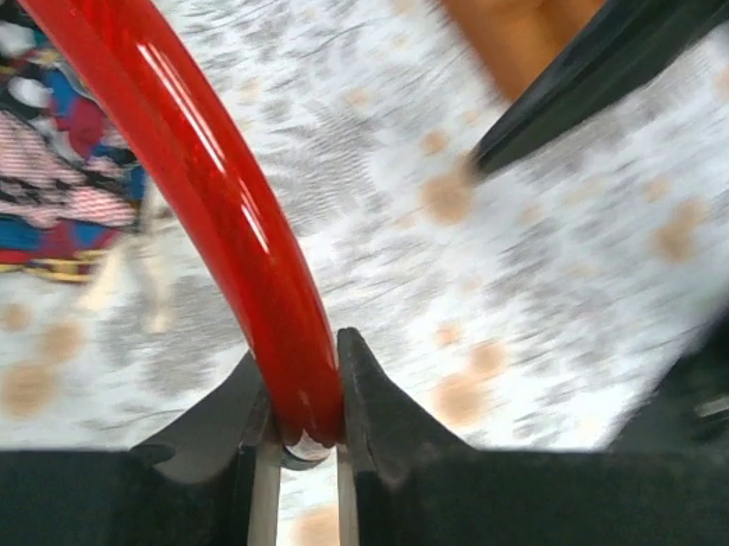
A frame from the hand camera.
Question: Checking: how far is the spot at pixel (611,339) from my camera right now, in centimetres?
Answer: Roughly 53.3 centimetres.

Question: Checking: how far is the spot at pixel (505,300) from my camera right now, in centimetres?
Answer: Roughly 52.0 centimetres.

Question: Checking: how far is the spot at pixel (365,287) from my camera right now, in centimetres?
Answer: Roughly 49.3 centimetres.

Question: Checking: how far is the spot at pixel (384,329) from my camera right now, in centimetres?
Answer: Roughly 48.7 centimetres.

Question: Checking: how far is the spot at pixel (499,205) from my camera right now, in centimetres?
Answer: Roughly 54.3 centimetres.

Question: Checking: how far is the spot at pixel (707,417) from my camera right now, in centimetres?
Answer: Roughly 52.7 centimetres.

